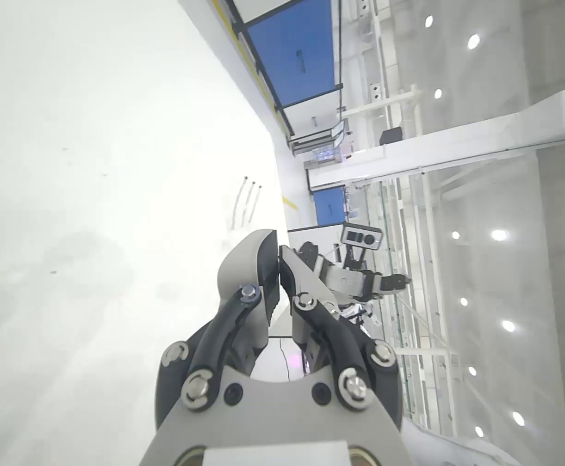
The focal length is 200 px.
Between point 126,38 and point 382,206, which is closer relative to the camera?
point 126,38

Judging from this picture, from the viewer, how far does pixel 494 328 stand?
338.9cm

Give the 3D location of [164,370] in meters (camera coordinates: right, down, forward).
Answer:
(-0.038, 0.044, 0.064)

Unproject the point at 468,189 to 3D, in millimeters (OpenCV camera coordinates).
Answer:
(3010, -707, 3464)

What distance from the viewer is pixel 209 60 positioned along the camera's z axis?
36.4 cm

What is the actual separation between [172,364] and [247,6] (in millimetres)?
2004

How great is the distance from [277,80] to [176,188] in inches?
85.06

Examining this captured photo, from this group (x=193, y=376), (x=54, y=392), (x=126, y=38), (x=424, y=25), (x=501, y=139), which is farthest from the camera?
(x=424, y=25)

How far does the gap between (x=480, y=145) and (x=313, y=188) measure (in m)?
2.100

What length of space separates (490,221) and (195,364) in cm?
451.2

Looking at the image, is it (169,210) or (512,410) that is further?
(512,410)

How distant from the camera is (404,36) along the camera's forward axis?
3.865 metres

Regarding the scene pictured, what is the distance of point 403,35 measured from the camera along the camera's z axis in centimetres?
386.7

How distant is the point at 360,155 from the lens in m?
3.097

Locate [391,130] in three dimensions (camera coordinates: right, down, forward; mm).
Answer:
(1593, -1512, 3133)

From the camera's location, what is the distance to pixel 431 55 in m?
3.669

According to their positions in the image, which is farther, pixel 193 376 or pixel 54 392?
pixel 54 392

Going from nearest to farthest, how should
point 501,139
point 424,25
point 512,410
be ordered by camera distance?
point 501,139 → point 512,410 → point 424,25

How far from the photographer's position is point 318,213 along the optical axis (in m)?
3.341

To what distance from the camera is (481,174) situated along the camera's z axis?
328.7 centimetres

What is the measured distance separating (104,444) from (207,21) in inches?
70.50

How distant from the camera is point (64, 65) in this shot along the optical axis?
0.502 feet

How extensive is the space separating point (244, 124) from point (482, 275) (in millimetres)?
4550
